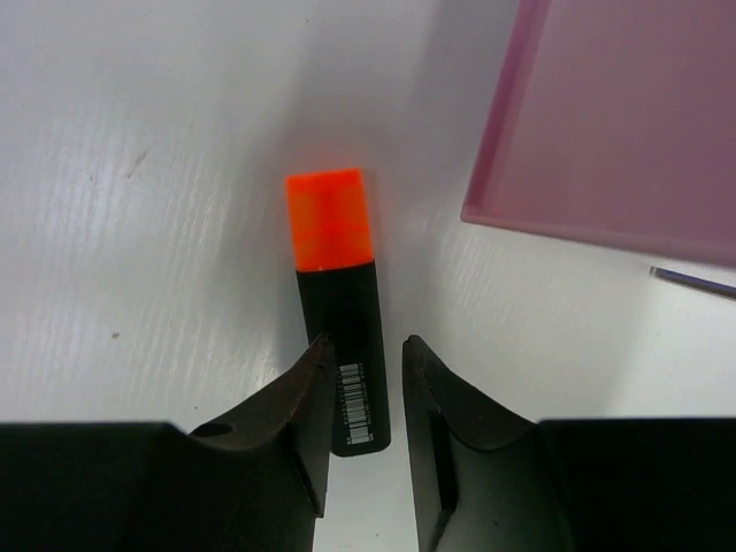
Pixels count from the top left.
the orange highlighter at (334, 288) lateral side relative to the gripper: left
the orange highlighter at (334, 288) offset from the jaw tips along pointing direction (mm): 18
